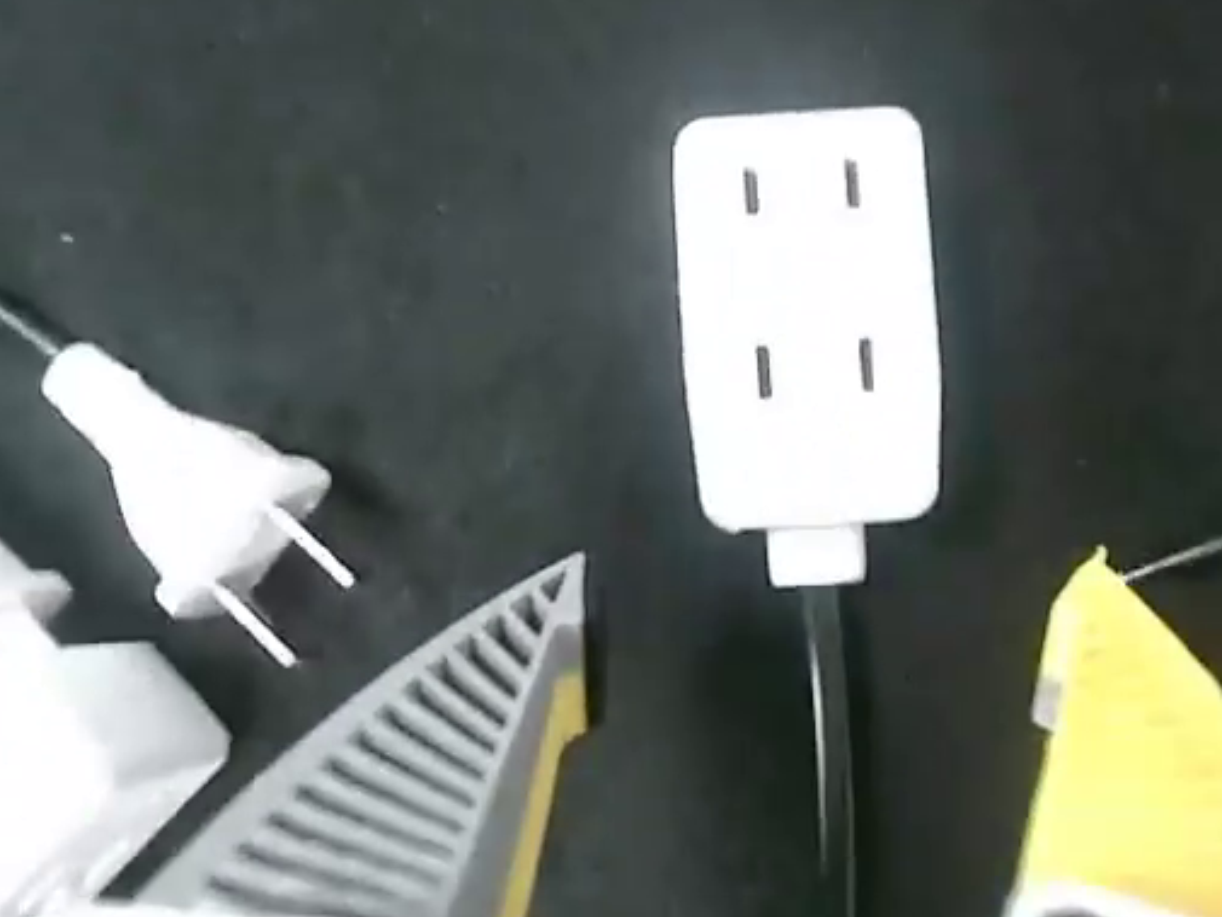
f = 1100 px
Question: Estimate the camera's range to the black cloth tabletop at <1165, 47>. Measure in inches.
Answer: About 6 in from the camera.

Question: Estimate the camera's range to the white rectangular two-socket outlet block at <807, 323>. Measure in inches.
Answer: About 5 in from the camera.

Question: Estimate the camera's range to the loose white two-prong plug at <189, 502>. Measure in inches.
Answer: About 5 in from the camera.

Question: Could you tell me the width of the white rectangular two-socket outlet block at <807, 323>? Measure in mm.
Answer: Looks like 30 mm.

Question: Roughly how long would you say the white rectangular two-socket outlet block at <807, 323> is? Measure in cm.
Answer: Looks like 6 cm.

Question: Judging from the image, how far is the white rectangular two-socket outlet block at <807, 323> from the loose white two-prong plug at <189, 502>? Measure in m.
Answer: About 0.08 m apart.

